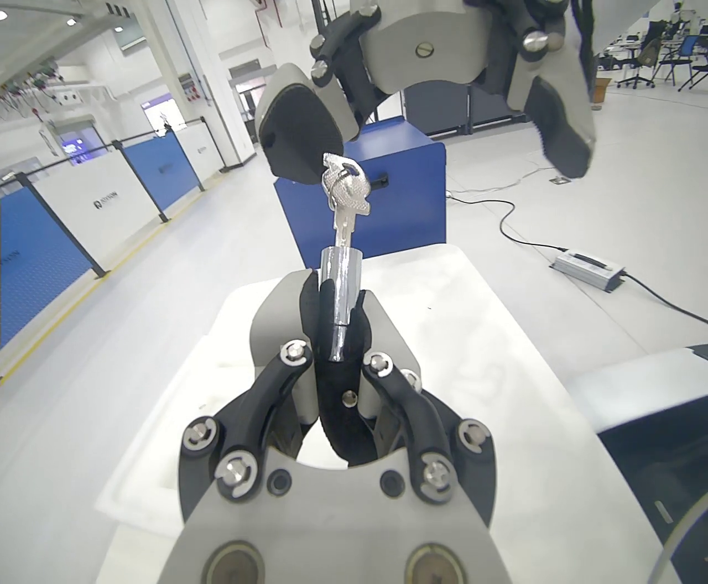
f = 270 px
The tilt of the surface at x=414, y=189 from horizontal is 88°.
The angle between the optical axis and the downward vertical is 54°.
